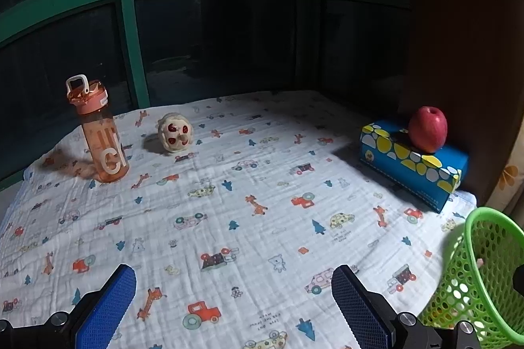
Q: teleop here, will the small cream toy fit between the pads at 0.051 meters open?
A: No
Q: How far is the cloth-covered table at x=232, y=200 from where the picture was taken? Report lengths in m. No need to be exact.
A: Looks like 0.42 meters.
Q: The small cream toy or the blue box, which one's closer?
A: The blue box, by the look of it.
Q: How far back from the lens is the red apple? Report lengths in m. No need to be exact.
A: Estimated at 0.31 meters.
